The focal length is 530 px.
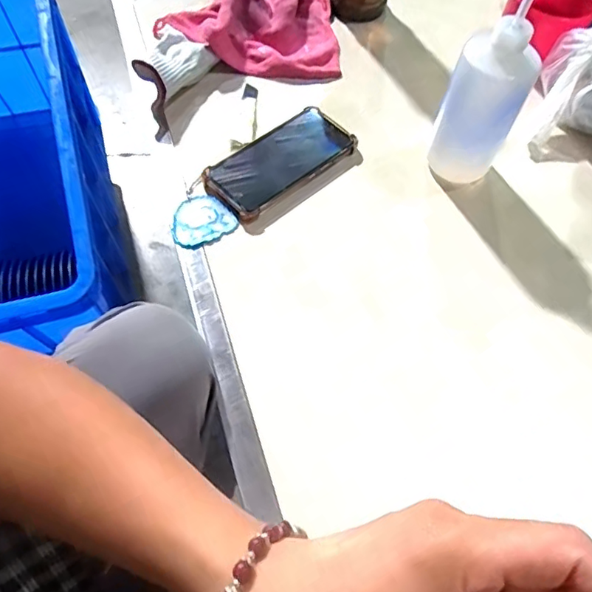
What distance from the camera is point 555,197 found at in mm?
562

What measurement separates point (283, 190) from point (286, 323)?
0.144 m

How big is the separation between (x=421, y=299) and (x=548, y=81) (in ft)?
1.107

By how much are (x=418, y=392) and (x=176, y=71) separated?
17.12 inches

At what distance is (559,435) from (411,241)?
0.213 metres

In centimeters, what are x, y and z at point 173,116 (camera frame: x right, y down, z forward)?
(-13.9, -20.5, 59.9)

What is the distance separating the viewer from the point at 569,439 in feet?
1.409

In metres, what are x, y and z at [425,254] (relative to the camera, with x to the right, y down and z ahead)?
(0.125, -0.041, 0.510)

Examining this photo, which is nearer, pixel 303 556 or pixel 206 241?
pixel 303 556

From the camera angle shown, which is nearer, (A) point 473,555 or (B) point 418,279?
(A) point 473,555

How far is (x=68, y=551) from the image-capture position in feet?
1.189

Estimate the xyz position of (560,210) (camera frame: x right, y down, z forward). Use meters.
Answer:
(0.278, -0.090, 0.551)

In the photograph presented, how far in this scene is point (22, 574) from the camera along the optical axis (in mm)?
347

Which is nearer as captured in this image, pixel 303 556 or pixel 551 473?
pixel 303 556

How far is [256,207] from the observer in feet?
1.728

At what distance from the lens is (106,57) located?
4.352 feet

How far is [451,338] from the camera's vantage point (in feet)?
1.552

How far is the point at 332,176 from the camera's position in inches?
21.90

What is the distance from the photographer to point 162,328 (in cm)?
40.7

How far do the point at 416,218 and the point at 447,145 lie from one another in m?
0.079

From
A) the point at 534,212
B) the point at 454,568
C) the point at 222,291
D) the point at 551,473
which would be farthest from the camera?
the point at 534,212

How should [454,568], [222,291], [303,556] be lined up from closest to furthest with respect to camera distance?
[454,568], [303,556], [222,291]

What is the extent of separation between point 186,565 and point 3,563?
191 mm
